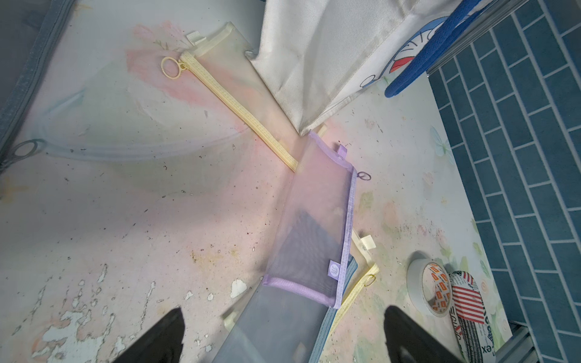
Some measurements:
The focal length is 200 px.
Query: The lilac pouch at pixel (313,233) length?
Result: 23.0 cm
